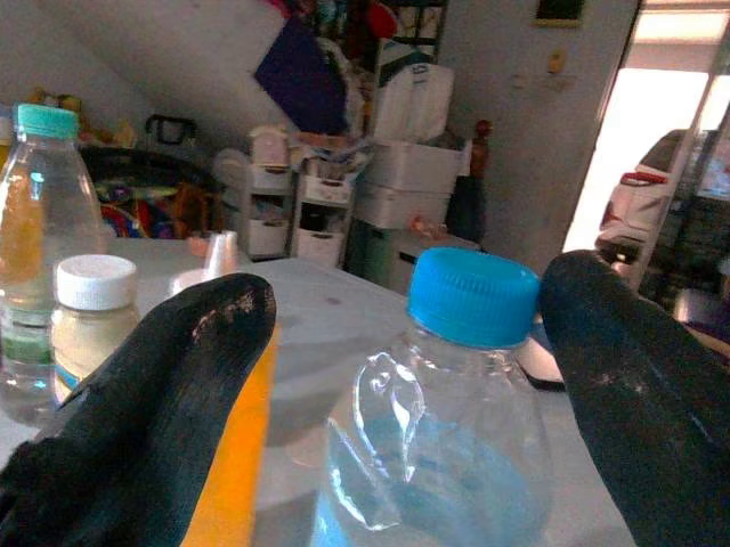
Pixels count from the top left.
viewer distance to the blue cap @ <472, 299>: 9.7 cm
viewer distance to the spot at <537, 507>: 10.8 cm
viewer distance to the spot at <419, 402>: 10.8 cm
